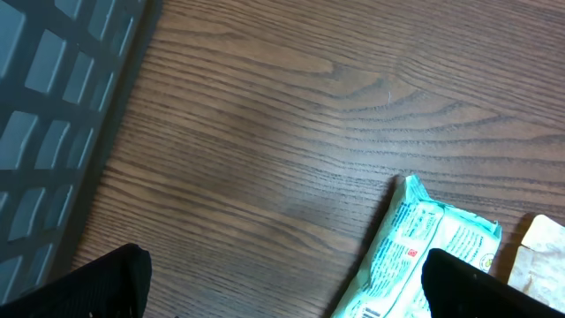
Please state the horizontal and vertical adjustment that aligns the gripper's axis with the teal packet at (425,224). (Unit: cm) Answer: right: 9.1; down: 4.6
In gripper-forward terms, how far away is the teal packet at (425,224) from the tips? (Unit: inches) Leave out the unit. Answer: 3.0
